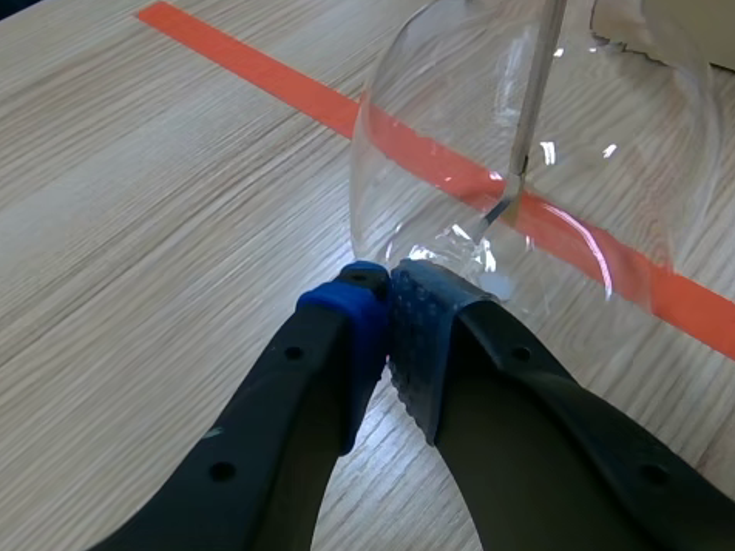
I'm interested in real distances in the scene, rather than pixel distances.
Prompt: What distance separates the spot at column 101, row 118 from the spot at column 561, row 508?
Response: 0.267 m

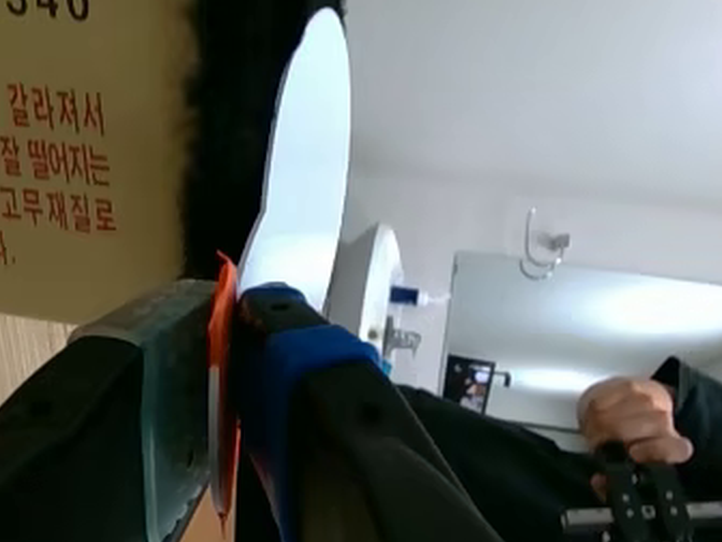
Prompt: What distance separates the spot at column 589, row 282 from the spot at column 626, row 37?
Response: 0.965 m

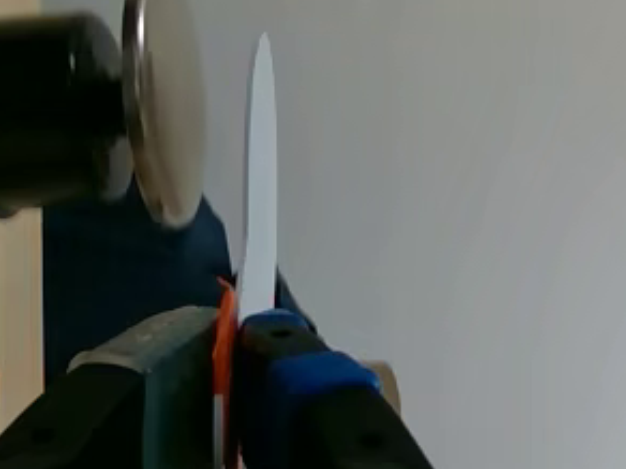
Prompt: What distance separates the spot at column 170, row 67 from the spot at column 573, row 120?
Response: 0.832 m

